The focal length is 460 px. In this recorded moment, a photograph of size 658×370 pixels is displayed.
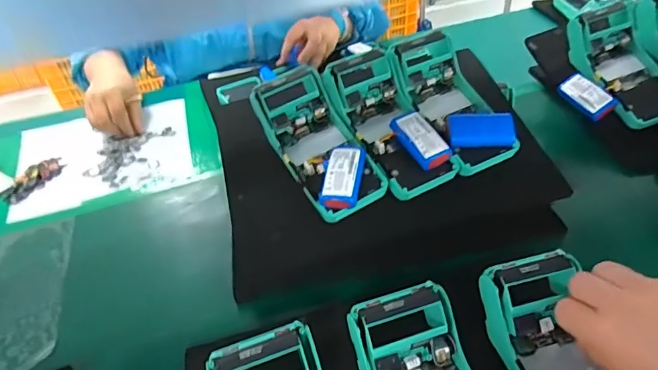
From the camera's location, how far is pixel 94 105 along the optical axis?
667mm

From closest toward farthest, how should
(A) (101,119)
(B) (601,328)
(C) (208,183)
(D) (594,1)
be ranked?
(B) (601,328), (C) (208,183), (A) (101,119), (D) (594,1)

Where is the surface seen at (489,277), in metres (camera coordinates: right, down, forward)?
(0.127, 0.073, 0.362)

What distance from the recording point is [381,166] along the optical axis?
46.8 cm

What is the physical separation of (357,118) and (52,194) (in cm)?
41.7

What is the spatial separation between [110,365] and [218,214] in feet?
0.661

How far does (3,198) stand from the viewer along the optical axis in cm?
62.0

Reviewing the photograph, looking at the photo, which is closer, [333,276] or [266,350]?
[266,350]

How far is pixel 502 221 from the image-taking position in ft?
1.591

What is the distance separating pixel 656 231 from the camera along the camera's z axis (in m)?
0.491

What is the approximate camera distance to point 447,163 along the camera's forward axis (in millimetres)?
472

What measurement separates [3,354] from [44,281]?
7.9cm

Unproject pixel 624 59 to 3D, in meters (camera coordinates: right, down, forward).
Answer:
(0.396, -0.168, 0.609)

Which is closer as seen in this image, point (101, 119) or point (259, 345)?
point (259, 345)

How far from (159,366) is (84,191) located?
30.8 cm

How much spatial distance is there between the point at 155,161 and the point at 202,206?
140 mm

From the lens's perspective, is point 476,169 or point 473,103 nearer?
point 476,169

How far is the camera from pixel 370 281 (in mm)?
493

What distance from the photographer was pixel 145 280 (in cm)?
48.6

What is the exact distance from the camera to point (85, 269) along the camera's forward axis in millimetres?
493

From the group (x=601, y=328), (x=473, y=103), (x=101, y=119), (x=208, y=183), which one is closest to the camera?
(x=601, y=328)

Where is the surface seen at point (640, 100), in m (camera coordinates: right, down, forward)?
(0.400, -0.108, 0.583)

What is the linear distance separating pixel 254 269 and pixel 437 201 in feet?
0.682
